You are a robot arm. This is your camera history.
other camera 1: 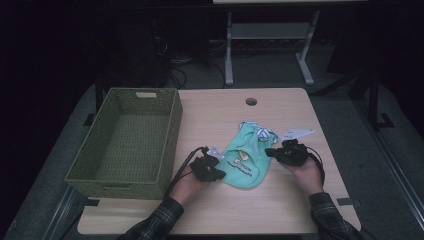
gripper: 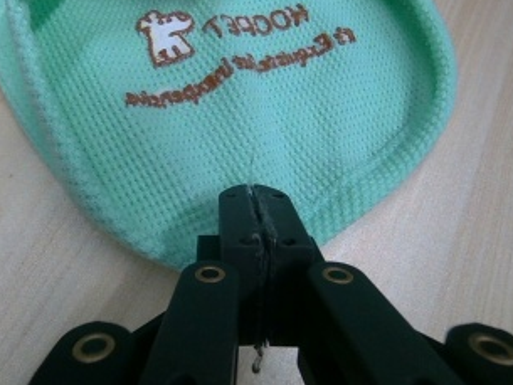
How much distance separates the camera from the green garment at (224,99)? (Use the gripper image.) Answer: 12.3 cm from the camera.
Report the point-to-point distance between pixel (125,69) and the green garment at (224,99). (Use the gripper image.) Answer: 3.5 cm or so.
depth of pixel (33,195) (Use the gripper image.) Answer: 10.2 cm.
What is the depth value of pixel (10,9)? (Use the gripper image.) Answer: It's 9.4 cm away.
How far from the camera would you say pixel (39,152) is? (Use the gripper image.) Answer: The camera is 10.4 cm from pixel (39,152).
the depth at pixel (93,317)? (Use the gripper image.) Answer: The depth is 9.6 cm.
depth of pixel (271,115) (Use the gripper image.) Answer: Maybe 12.7 cm.
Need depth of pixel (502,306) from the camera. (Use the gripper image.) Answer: Close to 12.9 cm.
